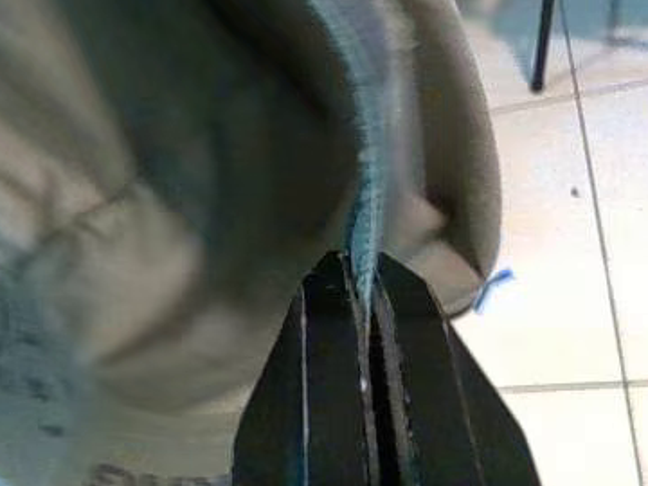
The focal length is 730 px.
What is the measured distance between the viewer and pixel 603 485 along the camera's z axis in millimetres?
866

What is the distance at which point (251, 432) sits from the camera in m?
0.081

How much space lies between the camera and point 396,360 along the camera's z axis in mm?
77

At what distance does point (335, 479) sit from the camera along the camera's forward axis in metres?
0.069

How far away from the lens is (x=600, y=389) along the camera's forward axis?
92.6cm

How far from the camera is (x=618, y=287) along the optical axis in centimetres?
98.9

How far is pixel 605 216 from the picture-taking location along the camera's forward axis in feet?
3.464

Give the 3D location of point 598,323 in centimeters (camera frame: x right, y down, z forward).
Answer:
(35.6, 10.2, 97.2)

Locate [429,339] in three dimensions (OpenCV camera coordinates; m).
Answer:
(0.012, 0.011, 0.083)

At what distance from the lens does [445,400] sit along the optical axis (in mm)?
77

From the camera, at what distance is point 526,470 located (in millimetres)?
80

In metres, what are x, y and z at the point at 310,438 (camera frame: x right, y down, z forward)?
(-0.001, 0.019, 0.073)
